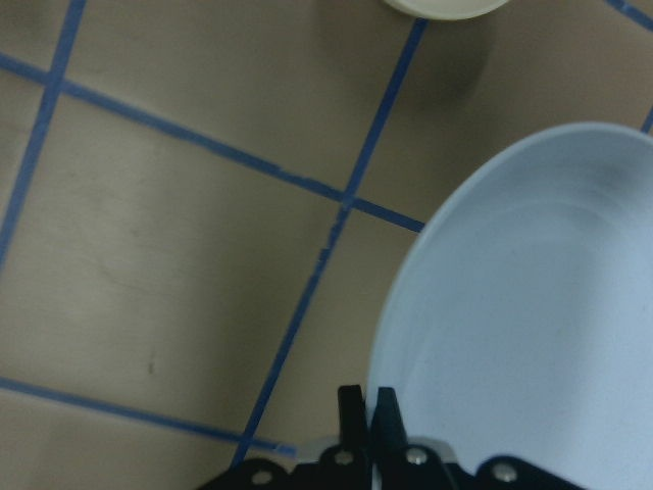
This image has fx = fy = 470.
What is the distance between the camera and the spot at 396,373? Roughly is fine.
Approximately 0.22 metres.

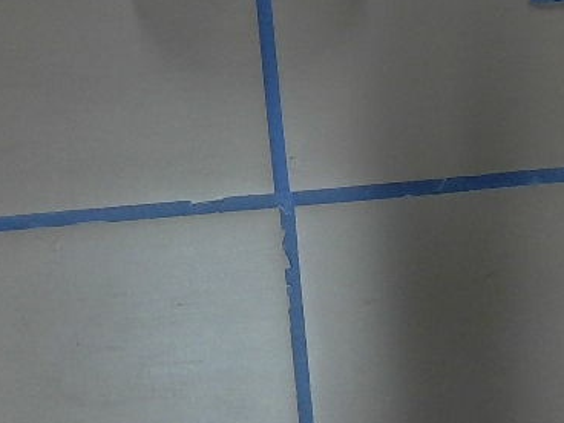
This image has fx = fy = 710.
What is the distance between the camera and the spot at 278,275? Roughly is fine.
Approximately 0.48 metres.

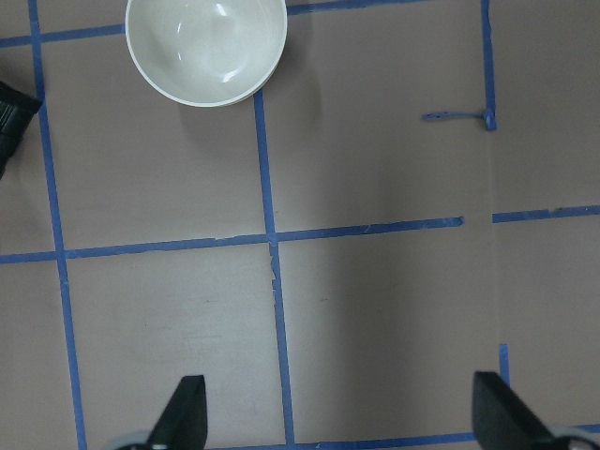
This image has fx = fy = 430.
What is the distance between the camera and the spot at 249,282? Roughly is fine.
Approximately 0.48 metres.

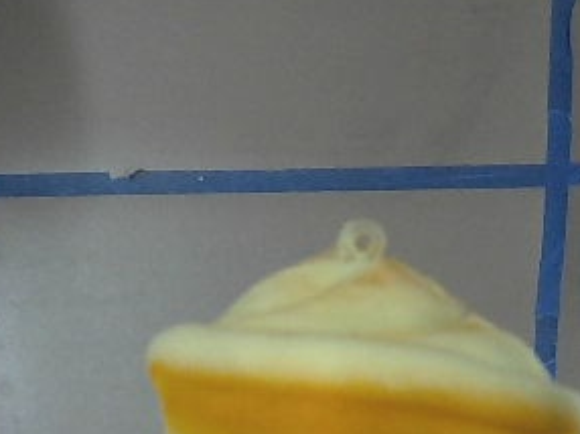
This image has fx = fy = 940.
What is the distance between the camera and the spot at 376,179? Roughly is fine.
Approximately 0.41 metres.

